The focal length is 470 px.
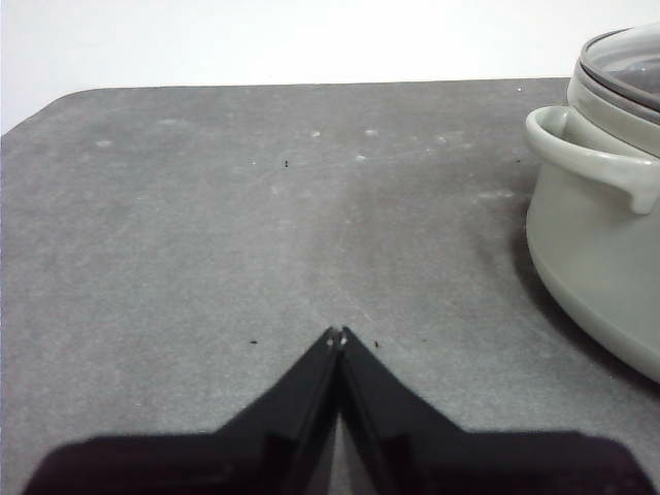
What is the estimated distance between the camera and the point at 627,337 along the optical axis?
0.228 metres

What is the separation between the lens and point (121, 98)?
0.678 m

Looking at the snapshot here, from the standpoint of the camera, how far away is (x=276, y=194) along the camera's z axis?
0.426 meters

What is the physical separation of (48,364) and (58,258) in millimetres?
112

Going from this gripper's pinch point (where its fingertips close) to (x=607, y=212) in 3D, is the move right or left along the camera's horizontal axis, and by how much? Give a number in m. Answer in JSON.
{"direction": "right", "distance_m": 0.127}

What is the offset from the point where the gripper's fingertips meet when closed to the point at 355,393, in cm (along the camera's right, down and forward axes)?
(0.4, 0.2, -4.0)

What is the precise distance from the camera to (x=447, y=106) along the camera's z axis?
2.010ft

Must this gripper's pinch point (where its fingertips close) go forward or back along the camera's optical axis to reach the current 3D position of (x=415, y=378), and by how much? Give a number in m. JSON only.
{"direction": "forward", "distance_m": 0.121}

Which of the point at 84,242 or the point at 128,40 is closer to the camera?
the point at 84,242

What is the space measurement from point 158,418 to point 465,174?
0.342 meters

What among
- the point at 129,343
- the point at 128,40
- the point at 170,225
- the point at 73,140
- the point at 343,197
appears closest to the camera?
the point at 129,343

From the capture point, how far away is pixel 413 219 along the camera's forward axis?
0.388 metres

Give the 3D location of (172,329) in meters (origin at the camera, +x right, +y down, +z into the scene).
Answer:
(-0.101, 0.050, 0.288)

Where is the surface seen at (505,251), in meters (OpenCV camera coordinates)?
(0.125, 0.002, 0.349)

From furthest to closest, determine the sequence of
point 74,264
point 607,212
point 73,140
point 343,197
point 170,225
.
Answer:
point 73,140
point 343,197
point 170,225
point 74,264
point 607,212

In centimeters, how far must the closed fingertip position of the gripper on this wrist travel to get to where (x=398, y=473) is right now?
7.1

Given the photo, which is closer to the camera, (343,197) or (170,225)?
(170,225)

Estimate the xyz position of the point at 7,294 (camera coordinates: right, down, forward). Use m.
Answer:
(-0.223, 0.031, 0.318)

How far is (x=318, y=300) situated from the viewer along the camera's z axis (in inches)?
12.11

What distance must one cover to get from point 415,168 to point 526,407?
27.9 centimetres

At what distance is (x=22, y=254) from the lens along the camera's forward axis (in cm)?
35.6

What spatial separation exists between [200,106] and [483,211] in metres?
0.423

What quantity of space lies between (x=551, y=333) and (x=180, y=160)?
38.8 centimetres

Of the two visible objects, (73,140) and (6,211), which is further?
(73,140)

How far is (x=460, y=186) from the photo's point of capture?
433 millimetres

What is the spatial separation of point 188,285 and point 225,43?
0.493 meters

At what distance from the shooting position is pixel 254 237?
369mm
